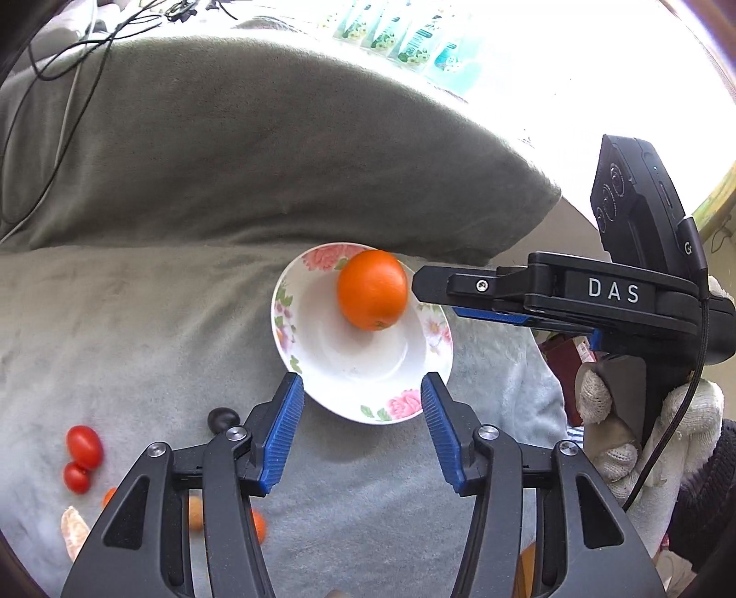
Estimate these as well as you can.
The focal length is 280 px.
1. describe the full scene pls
A floral-rimmed white plate with an orange fruit on it sits on a grey cloth, with small red, dark and orange items scattered at the lower left. Two black gripper fingers with blue pads reach in from the bottom, and a gloved hand on the right holds another black device marked DAS. Cables lie at the upper left and some green-and-white packages are at the top.
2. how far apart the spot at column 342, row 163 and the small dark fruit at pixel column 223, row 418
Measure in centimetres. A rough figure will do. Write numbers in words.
Twenty-four centimetres
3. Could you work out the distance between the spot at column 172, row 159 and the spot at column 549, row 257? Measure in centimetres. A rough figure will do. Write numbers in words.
Twenty-seven centimetres
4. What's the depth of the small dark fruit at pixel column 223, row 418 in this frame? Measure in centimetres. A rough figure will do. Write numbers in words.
Seventeen centimetres
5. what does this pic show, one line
A gloved hand holds a black gripper device next to an orange fruit on a flowered plate, with another gripper's fingers in the foreground over a grey cloth.
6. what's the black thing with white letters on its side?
It's a hand-held gripper device labelled DAS.
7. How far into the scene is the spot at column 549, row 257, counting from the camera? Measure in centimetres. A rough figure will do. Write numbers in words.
Eight centimetres
